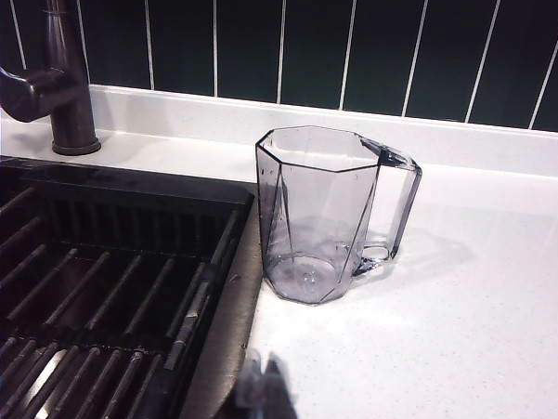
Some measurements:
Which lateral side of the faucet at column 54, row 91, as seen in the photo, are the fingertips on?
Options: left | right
right

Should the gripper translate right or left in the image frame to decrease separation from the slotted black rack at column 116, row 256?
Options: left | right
left

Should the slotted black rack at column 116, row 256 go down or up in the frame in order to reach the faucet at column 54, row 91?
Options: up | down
up

